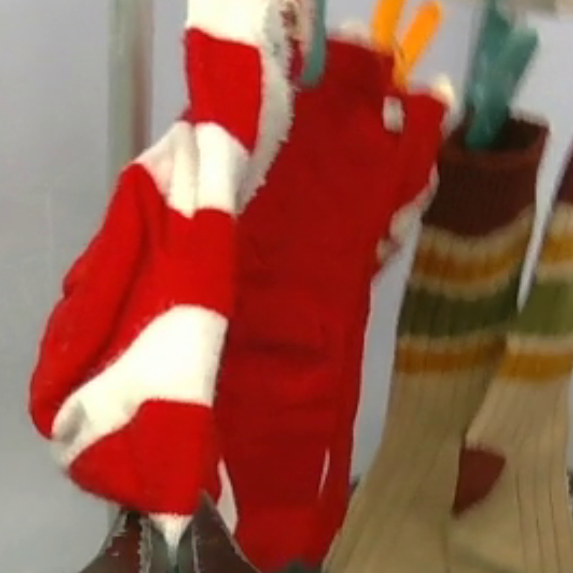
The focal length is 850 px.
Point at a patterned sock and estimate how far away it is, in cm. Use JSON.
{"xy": [386, 561], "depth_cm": 45.8}
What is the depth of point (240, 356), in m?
0.353
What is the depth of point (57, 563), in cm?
65.8
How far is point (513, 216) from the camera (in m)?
0.388
